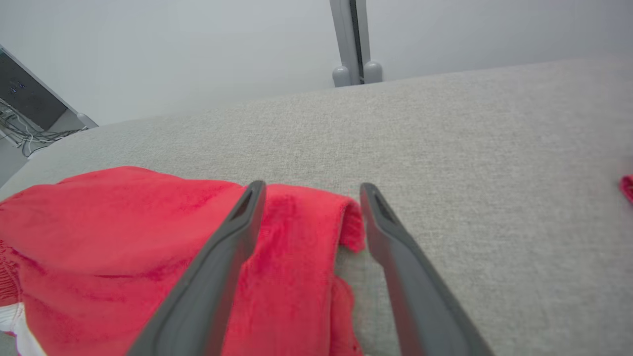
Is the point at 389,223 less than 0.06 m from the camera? No.
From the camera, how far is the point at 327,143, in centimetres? 22.5
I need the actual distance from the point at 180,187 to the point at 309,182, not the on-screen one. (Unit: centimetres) 9.5
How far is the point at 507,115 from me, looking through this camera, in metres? 0.195
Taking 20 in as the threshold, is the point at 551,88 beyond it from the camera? No.
